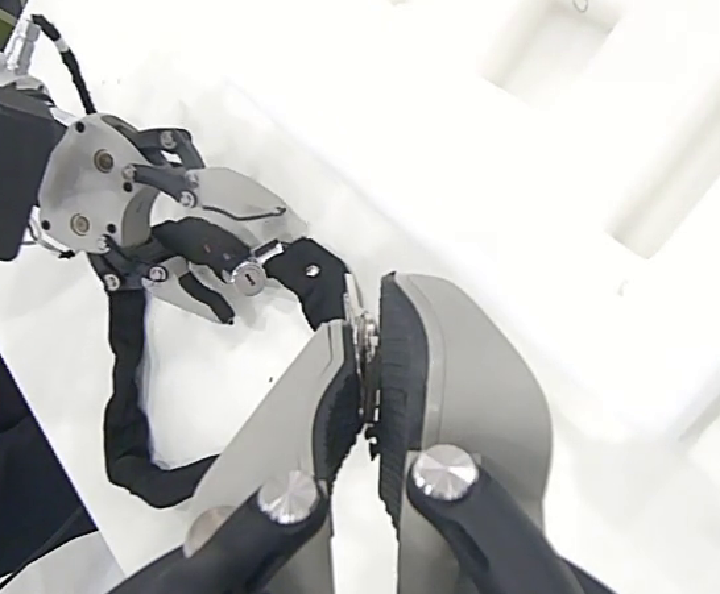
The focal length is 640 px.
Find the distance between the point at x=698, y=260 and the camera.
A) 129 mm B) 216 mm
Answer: B
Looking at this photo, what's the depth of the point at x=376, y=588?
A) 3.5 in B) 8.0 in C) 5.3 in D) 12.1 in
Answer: D
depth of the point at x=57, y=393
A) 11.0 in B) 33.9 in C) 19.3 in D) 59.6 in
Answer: C
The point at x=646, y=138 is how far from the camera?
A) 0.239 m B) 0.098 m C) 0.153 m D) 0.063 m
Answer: A
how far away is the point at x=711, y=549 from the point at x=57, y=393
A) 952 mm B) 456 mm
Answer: B
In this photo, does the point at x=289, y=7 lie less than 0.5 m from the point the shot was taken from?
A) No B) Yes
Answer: B
